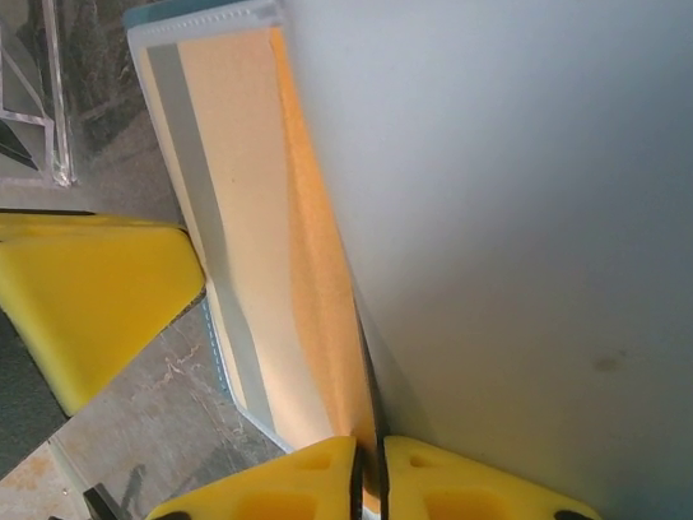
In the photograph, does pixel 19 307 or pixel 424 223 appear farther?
pixel 19 307

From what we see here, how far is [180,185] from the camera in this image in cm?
10.5

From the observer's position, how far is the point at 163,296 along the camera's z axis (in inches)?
4.26

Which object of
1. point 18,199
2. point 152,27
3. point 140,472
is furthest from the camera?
point 140,472

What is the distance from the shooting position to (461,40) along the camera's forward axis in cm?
5.0

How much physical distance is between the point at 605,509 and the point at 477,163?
1.82 inches

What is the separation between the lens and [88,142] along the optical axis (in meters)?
0.18

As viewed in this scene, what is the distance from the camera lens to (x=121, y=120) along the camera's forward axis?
15.0 cm

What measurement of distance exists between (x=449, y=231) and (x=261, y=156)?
0.03 metres

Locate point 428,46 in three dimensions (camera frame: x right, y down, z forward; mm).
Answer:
(9, -23, 53)

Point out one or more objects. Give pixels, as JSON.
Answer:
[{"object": "clear sleeve", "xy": [530, 222]}]

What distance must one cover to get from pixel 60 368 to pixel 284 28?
0.239 ft

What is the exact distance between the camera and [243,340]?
0.360 ft

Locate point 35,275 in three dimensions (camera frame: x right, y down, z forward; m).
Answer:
(-0.055, 0.003, 0.091)

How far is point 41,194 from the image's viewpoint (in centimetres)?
25.2

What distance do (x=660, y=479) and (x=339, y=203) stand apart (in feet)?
0.17

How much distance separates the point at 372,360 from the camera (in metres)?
0.08

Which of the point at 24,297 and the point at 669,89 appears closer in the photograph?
the point at 669,89
